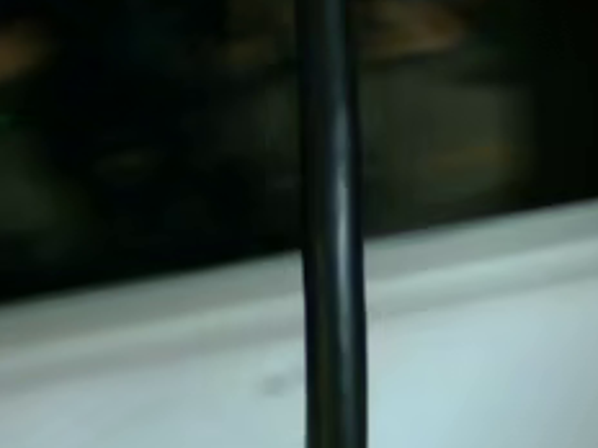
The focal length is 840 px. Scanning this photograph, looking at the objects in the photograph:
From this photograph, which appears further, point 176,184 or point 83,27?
point 176,184

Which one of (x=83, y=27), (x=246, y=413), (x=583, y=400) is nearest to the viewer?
(x=83, y=27)

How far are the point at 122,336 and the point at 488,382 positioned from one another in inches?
9.70

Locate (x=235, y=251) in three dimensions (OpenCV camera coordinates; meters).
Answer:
(-0.042, 0.018, 0.575)

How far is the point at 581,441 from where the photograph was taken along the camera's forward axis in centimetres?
61.0

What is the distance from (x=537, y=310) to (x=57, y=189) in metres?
0.322

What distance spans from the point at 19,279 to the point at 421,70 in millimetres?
297

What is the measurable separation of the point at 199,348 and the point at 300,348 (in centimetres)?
6.3

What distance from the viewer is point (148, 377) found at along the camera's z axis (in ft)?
1.726

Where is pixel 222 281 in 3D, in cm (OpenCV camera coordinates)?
(-5.0, 3.8, 56.2)

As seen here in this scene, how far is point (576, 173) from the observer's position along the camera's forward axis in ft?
1.932

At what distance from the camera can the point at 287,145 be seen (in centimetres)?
55.0

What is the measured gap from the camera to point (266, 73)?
52.9 cm

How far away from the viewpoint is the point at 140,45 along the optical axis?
0.510 meters

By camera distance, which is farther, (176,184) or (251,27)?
(176,184)

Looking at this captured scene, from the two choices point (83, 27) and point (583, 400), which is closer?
point (83, 27)

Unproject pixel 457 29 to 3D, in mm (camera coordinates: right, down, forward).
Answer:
(103, -126, 533)

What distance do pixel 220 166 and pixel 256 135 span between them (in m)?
0.031

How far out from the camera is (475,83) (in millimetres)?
550

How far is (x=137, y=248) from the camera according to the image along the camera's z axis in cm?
56.3

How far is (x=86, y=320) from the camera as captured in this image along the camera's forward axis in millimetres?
537

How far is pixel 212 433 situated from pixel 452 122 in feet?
0.852

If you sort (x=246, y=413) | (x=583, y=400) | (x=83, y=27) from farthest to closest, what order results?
1. (x=583, y=400)
2. (x=246, y=413)
3. (x=83, y=27)
